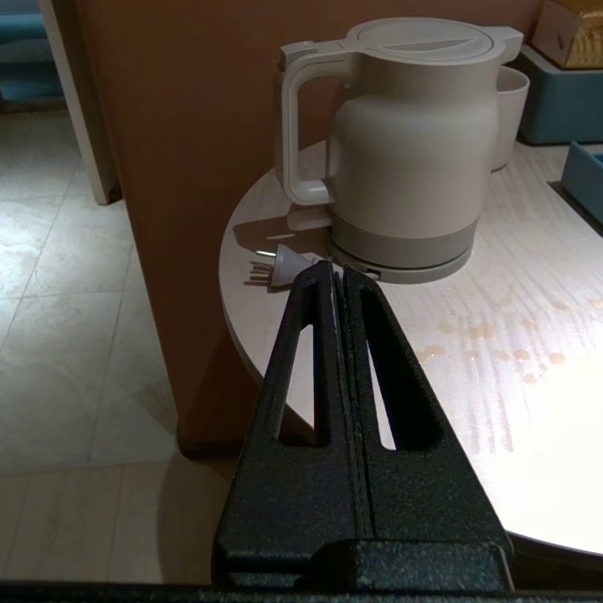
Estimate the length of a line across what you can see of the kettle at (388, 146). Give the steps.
Actual size ≈ 17.5 cm
Endpoints: (278, 134), (492, 159)
Apparent size = √((492 - 278)² + (159 - 134)²) = 215 px
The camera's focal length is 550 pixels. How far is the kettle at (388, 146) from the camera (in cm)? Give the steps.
Depth = focal length × actual size / apparent size = 550 × 17.5 / 215 = 44.8 cm
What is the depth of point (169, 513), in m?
1.129
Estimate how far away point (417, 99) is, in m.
0.397
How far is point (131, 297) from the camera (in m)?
1.625
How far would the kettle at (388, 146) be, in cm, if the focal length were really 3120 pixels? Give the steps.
Depth = focal length × actual size / apparent size = 3120 × 17.5 / 215 = 254.0 cm
